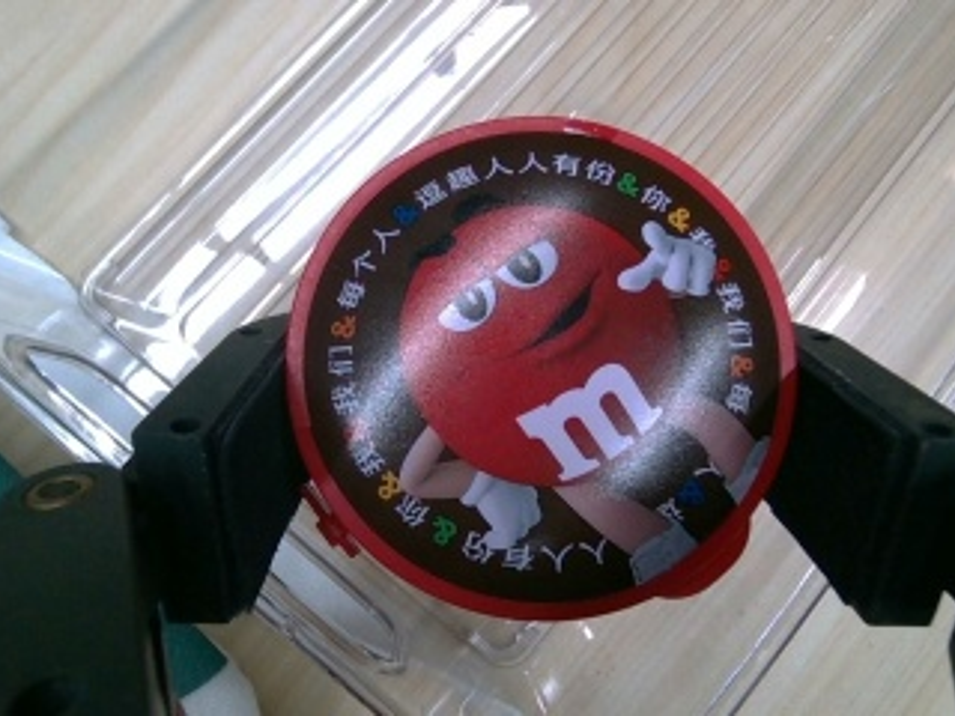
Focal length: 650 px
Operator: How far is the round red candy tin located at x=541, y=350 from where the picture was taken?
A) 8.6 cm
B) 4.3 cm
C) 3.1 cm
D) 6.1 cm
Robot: A) 8.6 cm
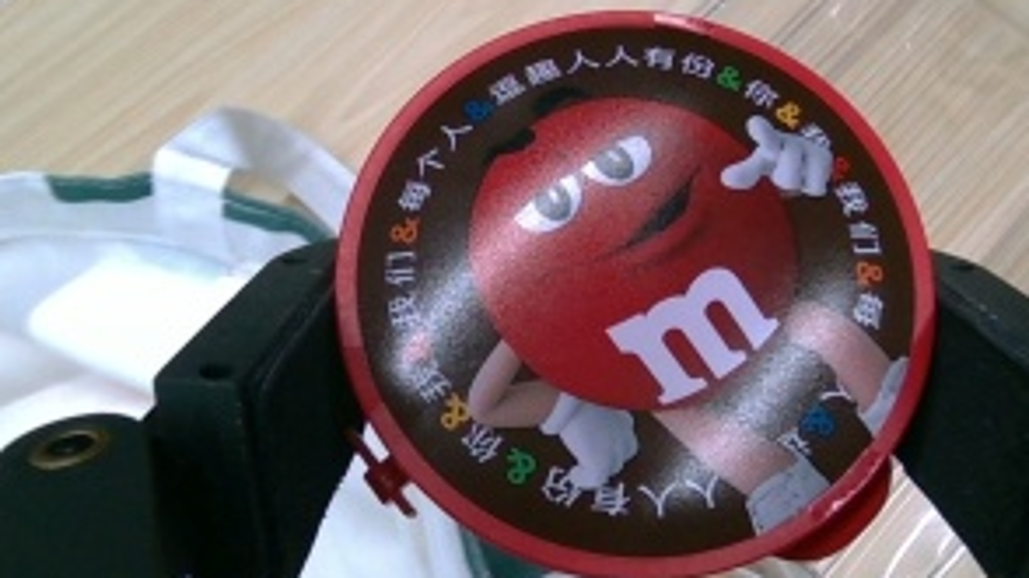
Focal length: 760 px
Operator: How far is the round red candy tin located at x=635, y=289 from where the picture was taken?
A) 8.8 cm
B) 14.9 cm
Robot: A) 8.8 cm
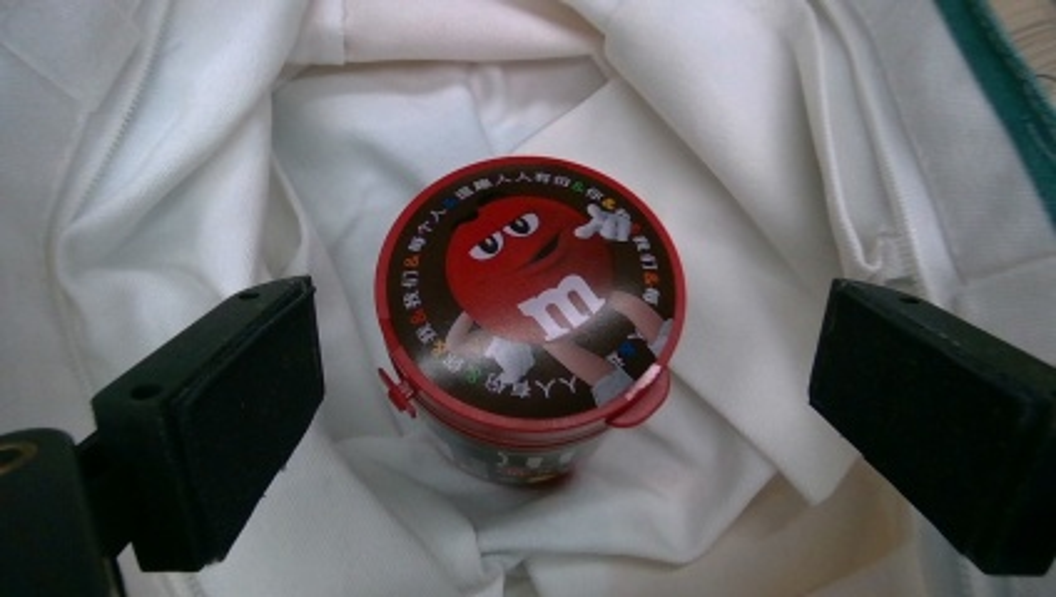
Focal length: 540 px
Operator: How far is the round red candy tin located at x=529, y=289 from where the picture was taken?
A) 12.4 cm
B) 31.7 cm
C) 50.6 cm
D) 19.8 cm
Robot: A) 12.4 cm
